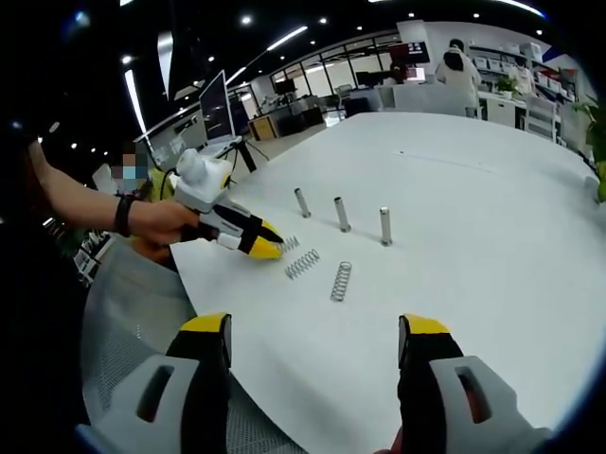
measured depth of the spot at 207,179	0.230 m
true distance the spot at 336,219 to the spot at 207,179	0.218 m
the spot at 240,91 observed depth	4.707 m
distance camera to the spot at 298,303	0.243 m
depth reading for the spot at 327,131	0.864 m
the spot at 294,387 distance from viewpoint	0.161 m
